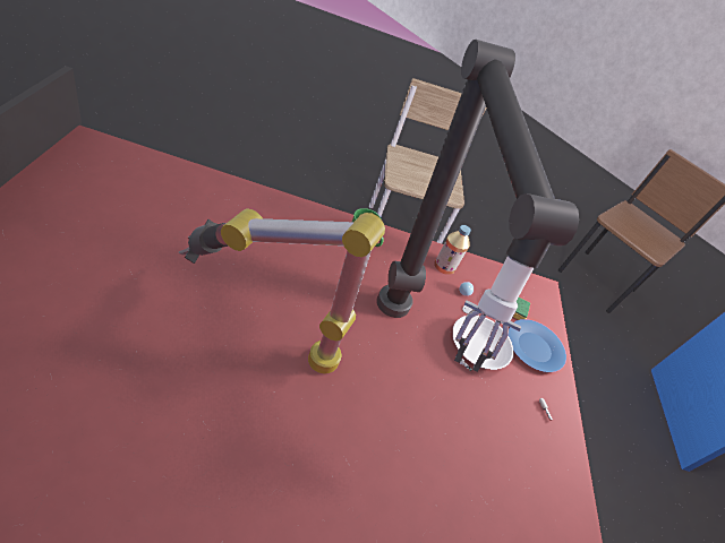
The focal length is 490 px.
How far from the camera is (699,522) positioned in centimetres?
214.8

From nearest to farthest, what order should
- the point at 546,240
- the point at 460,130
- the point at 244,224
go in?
the point at 546,240, the point at 244,224, the point at 460,130

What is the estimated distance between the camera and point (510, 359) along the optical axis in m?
1.222

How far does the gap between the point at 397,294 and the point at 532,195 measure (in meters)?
0.550

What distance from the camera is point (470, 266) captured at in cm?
147.9

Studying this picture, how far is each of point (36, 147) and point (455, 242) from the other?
114.5 centimetres

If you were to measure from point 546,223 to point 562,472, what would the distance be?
2.174 feet

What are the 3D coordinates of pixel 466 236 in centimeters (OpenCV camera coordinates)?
(28.9, -9.6, 134.5)

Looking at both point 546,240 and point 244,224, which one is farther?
point 244,224

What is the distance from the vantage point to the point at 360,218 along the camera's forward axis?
0.831 m

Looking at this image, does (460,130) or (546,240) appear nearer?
(546,240)

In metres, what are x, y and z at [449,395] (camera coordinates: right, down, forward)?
(0.204, 0.291, 1.138)

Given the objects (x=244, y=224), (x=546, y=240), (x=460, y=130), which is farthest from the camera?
(x=460, y=130)

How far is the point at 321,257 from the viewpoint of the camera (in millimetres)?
1336

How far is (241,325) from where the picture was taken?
3.675ft

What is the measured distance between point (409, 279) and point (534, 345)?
42.3 cm

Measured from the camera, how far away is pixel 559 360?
1.292 meters

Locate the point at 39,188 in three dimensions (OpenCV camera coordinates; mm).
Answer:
(-814, -210, 1238)

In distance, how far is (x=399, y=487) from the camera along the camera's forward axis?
37.80 inches

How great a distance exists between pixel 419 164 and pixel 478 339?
1.608m

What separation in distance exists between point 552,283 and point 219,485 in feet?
3.717

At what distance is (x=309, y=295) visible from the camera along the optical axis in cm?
123.3
